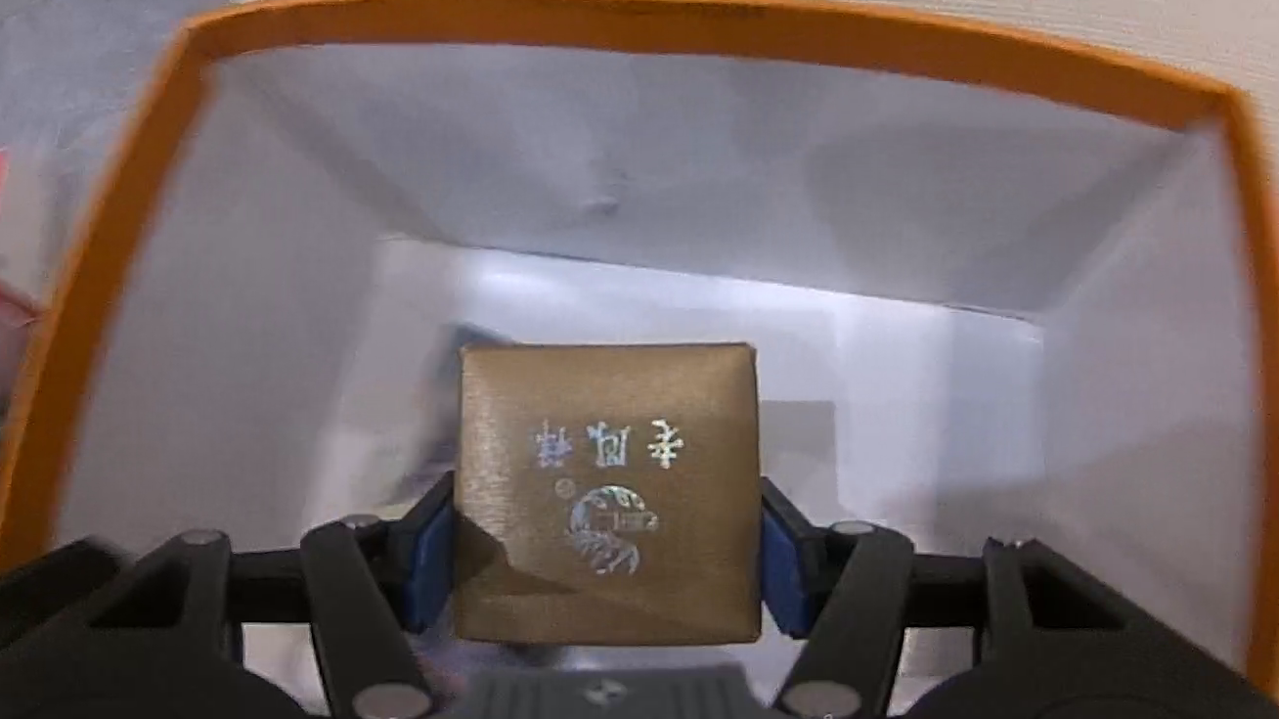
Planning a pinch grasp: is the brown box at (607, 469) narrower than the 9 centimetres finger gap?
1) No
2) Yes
2
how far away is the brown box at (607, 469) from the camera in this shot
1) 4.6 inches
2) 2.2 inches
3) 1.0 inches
1
